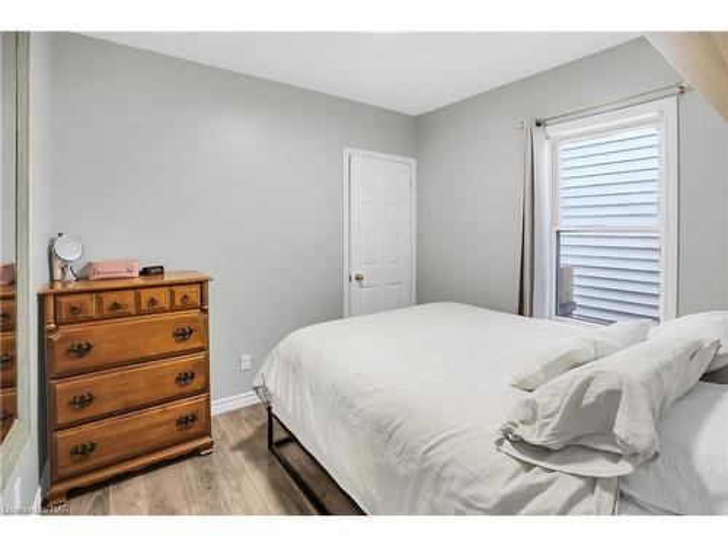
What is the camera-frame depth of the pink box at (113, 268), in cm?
220.7
